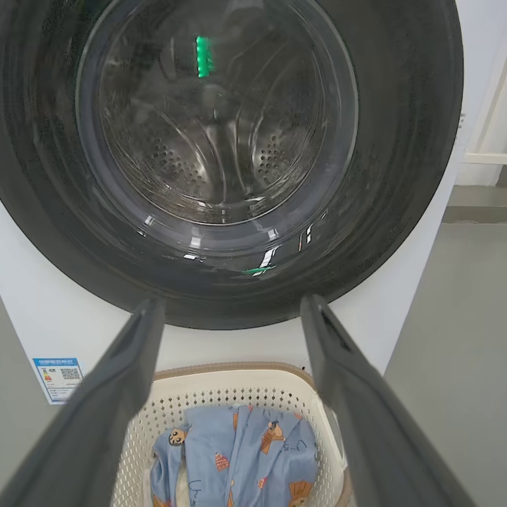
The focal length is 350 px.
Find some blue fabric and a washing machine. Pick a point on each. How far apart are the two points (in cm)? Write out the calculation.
Blue fabric: pixel (248, 446), depth ≈ 44.2 cm
Washing machine: pixel (204, 146), depth ≈ 42.1 cm
Gap in the image plane ≈ 38.1 cm
Depth gap = 44.2 - 42.1 = 2.1 cm
Straight-line distance = √(gap in the image plane² + depth gap²) = √(38.1² + 2.1²) = 38.2 cm
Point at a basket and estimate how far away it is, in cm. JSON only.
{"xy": [260, 384], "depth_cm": 52.3}
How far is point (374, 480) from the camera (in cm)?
6.0
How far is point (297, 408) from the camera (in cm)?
51.5
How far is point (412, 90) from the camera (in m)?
0.33
